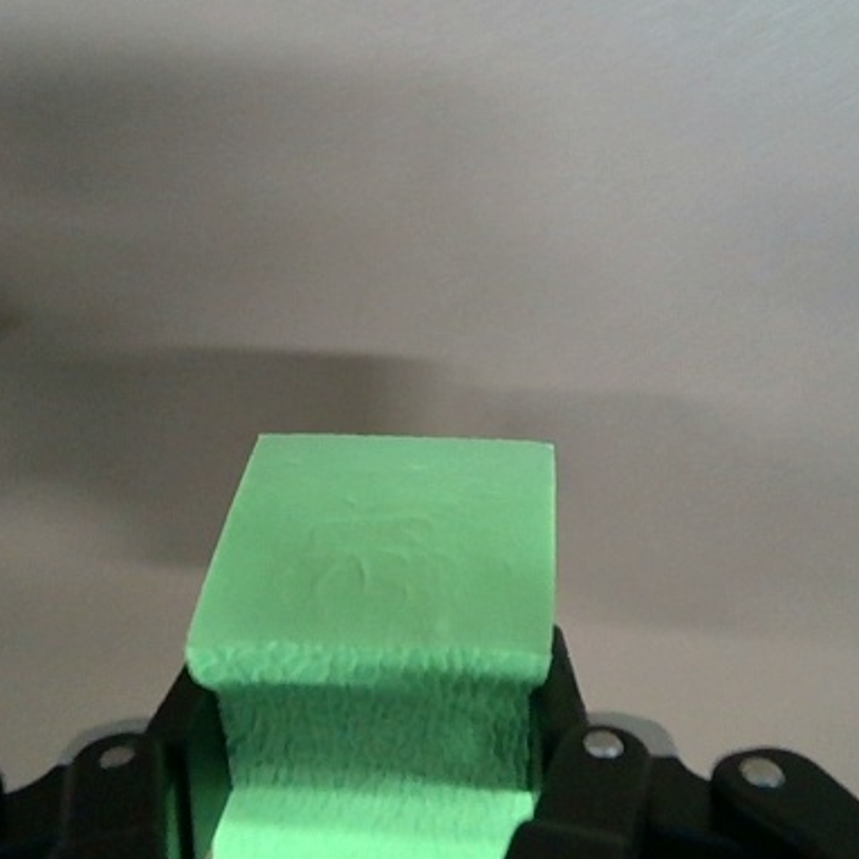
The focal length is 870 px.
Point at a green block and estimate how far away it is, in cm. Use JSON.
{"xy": [373, 624], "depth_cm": 12.9}
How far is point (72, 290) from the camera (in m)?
0.241
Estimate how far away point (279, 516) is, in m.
0.148
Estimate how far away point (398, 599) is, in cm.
13.3
